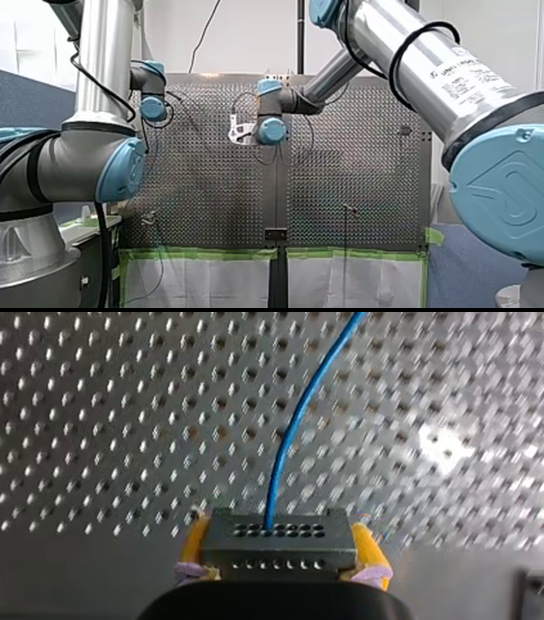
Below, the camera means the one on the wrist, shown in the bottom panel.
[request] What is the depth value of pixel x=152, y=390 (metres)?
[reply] about 0.282 m
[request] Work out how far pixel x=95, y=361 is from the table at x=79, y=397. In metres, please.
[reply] about 0.026 m
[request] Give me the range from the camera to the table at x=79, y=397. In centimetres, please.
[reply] about 28.5 cm
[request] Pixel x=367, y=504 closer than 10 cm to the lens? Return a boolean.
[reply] false
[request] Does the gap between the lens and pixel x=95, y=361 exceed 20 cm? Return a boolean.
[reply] true
